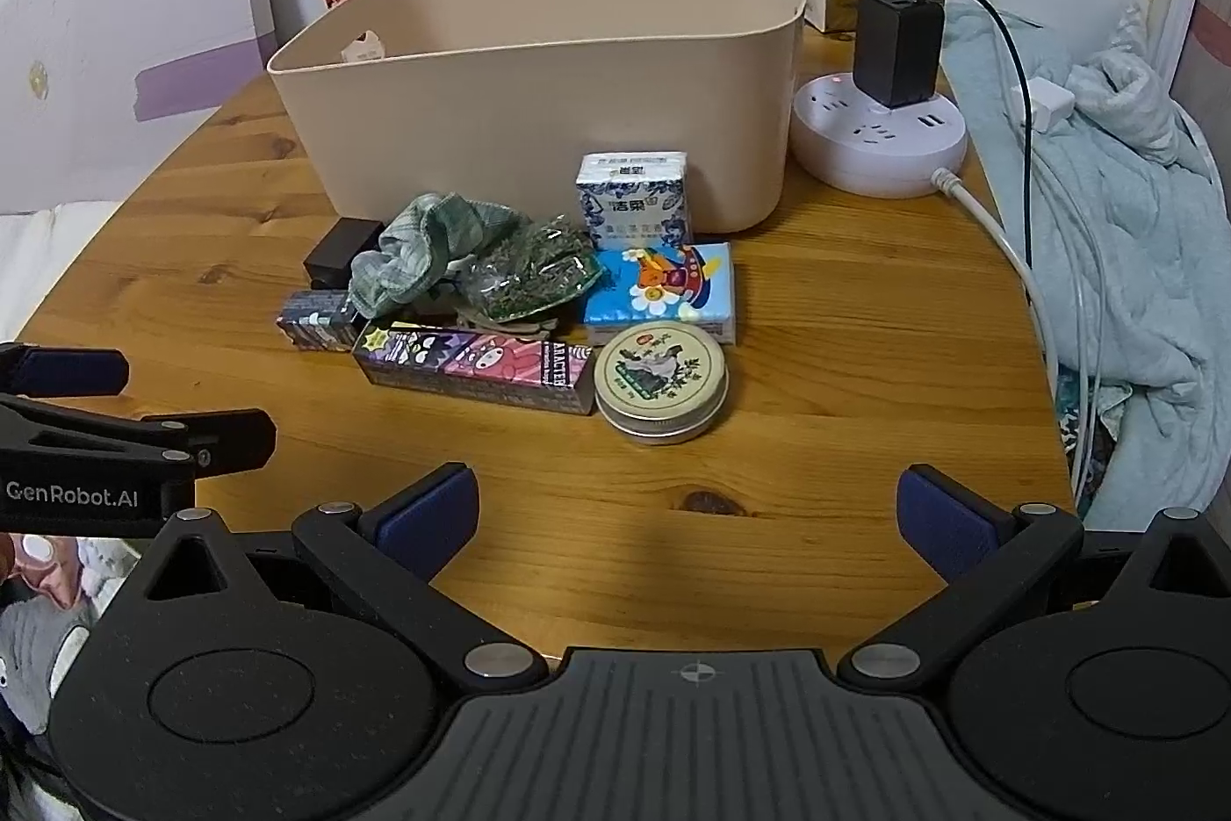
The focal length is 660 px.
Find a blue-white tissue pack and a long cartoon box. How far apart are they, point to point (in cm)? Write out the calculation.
Blue-white tissue pack: pixel (632, 201), depth ≈ 29.4 cm
Long cartoon box: pixel (478, 367), depth ≈ 26.4 cm
Offset across the image ≈ 9.6 cm
Depth offset = 29.4 - 26.4 = 3.0 cm
Straight-line distance = √(offset across the image² + depth offset²) = √(9.6² + 3.0²) = 10.1 cm
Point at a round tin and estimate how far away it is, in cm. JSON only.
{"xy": [659, 377], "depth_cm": 26.2}
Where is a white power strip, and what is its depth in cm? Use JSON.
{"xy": [878, 132], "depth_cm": 37.1}
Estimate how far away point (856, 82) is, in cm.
41.0
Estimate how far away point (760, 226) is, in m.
0.359
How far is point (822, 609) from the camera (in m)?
0.213
